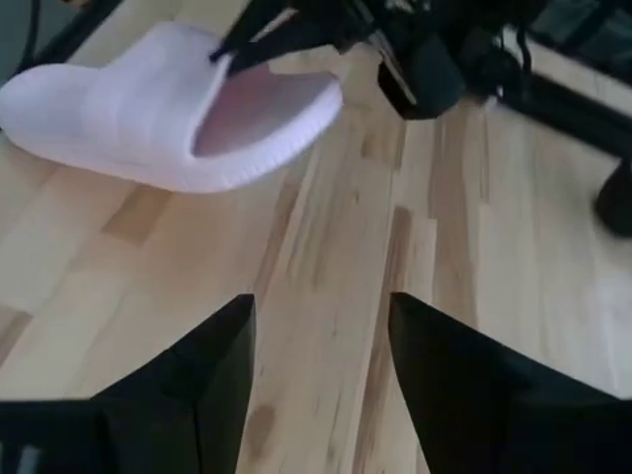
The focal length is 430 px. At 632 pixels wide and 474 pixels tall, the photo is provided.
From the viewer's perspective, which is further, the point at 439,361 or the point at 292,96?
the point at 292,96

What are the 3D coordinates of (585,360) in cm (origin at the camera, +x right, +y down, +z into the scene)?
(23.5, 10.8, 38.5)

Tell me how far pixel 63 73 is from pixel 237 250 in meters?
0.176

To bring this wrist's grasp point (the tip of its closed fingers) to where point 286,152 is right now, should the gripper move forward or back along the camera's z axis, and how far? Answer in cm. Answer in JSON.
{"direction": "forward", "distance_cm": 10.7}

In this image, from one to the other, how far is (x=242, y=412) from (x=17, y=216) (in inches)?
10.66

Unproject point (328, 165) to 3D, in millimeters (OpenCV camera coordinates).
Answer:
(11, -67, 397)

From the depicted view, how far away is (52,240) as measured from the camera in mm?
276

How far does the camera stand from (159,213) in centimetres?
31.4

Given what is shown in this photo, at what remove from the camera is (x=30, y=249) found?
268 millimetres

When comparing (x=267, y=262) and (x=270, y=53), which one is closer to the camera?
(x=270, y=53)

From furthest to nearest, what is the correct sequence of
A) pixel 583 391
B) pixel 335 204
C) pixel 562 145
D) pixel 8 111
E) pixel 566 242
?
pixel 562 145 > pixel 566 242 > pixel 335 204 > pixel 8 111 > pixel 583 391

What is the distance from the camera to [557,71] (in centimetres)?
63.0

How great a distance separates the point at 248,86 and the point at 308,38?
4.3 centimetres

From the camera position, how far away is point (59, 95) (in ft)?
0.880

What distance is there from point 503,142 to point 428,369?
0.486 m

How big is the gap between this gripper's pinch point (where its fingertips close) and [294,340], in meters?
0.201

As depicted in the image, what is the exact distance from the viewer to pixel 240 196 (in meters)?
0.346

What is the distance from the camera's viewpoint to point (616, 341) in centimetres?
41.0

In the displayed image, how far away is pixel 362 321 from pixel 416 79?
0.597 ft

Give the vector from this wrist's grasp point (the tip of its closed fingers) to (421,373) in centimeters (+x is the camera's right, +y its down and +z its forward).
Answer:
(1.8, 0.9, -2.2)

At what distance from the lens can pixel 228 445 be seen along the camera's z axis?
0.250 ft

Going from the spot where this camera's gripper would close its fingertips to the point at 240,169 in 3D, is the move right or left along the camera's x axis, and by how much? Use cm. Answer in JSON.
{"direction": "left", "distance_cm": 4.2}

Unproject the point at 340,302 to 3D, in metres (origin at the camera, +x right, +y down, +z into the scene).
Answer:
(0.018, 0.050, 0.330)

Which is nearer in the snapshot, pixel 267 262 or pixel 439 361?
pixel 439 361

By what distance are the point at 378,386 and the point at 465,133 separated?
31.5cm

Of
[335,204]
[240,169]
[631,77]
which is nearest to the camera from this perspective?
[240,169]

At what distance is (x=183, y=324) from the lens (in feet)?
0.919
